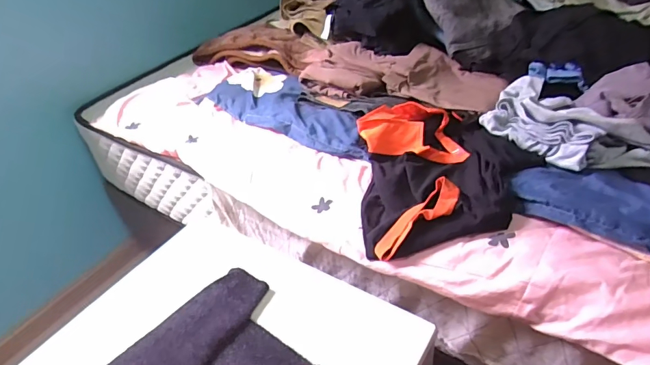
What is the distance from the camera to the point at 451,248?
0.613m

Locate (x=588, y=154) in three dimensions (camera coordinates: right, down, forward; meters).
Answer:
(0.411, -0.044, 0.681)

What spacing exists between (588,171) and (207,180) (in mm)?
649

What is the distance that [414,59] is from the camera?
0.972m

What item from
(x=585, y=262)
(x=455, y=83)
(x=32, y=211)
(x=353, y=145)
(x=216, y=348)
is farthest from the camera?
(x=32, y=211)

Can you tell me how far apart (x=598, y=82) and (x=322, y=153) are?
52.2 cm

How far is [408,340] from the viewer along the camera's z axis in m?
0.630

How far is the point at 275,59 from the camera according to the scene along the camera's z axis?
1078mm

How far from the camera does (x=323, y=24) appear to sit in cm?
108.3

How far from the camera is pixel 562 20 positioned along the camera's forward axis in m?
0.872

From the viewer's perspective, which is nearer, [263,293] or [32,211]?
[263,293]

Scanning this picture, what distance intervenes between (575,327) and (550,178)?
22.2 centimetres

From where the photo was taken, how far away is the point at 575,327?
526 mm

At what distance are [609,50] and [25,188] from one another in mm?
1412

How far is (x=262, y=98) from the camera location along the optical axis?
37.94 inches

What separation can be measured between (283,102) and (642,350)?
2.383ft

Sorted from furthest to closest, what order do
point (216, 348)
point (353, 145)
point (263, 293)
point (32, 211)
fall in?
point (32, 211) > point (353, 145) > point (263, 293) > point (216, 348)

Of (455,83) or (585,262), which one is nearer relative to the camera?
(585,262)

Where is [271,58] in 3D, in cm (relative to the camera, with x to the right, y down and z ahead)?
(-13.4, -30.9, 108.5)

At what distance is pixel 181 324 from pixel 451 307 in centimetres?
40.1

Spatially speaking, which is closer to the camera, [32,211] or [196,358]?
[196,358]

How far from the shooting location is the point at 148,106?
0.987m

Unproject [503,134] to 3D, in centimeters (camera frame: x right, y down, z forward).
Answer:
(30.5, -8.2, 74.4)
